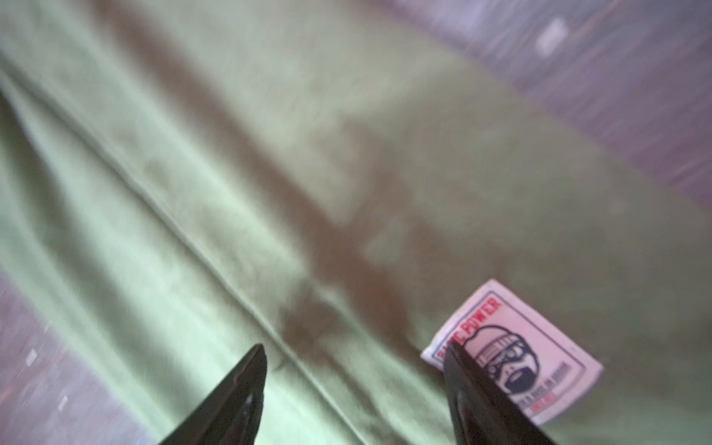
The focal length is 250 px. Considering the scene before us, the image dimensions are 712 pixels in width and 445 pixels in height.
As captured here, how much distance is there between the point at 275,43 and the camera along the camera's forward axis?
0.097 m

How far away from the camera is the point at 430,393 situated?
10.2cm

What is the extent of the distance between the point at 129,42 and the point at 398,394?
7.48 inches

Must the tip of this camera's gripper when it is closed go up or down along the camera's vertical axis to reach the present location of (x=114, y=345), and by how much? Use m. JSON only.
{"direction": "down", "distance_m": 0.025}

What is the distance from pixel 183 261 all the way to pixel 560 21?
6.81 inches

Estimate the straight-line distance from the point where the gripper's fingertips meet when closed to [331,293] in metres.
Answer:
0.025

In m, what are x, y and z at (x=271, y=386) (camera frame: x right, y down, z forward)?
(-0.041, 0.081, 0.127)

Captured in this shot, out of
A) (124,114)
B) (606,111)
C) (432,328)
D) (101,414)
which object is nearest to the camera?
(606,111)

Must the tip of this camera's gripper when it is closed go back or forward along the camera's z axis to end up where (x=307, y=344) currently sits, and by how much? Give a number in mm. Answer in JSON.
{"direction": "forward", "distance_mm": 22}

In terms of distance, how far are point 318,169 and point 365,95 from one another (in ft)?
0.103

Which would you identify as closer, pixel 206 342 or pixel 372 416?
pixel 372 416

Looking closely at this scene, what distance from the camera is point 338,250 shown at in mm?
105

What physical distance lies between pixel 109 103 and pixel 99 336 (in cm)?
13.6

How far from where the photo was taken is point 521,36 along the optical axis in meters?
0.077

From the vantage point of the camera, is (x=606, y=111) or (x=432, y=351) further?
(x=432, y=351)

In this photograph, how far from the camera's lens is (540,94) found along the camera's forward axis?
78 millimetres

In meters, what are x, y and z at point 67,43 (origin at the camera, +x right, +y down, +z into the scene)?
(-0.143, -0.082, 0.125)

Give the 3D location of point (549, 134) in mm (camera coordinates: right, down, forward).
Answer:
(62, -24, 78)

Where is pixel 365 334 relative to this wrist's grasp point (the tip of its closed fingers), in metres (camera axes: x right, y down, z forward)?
(0.007, -0.003, 0.013)

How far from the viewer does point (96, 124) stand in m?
0.126

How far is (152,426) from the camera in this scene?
6.28 inches

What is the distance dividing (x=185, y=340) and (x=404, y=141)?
14.7 cm

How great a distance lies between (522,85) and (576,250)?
53 millimetres

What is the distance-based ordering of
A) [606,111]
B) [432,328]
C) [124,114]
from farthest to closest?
1. [124,114]
2. [432,328]
3. [606,111]

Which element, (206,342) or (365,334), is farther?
(206,342)

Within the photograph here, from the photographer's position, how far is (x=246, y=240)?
0.116 metres

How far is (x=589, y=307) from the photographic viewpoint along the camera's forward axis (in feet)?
0.268
